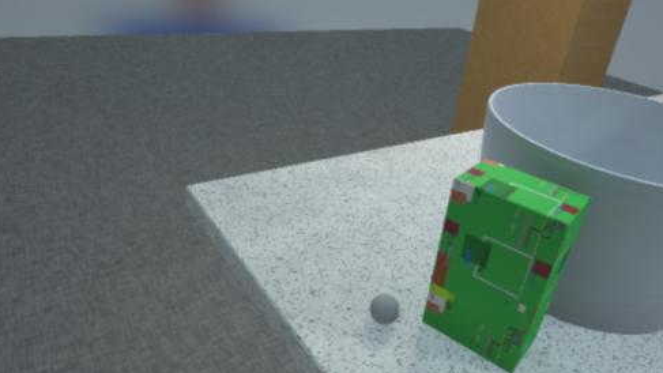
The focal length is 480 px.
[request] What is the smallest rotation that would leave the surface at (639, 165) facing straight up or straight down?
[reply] Roughly 82°.
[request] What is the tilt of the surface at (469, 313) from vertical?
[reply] Roughly 0°.
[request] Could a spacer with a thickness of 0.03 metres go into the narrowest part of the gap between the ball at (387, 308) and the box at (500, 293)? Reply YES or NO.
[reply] NO.
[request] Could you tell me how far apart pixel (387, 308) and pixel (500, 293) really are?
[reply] Roughly 0.09 metres.
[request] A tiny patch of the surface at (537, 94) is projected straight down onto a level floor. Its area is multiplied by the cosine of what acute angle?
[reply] Roughly 87°.
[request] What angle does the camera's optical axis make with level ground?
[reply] Roughly 28°.
